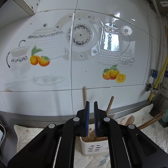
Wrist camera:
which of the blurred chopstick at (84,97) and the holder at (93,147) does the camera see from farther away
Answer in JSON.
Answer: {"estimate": "blurred chopstick"}
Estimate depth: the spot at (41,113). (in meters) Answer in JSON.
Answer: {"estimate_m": 0.262}
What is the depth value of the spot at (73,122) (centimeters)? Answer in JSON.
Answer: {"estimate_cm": 7.4}
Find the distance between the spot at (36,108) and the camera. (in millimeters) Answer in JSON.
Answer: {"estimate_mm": 249}
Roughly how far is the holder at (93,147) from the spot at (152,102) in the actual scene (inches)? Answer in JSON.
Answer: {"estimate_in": 17.9}
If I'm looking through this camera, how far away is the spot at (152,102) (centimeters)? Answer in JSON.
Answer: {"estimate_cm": 35.8}
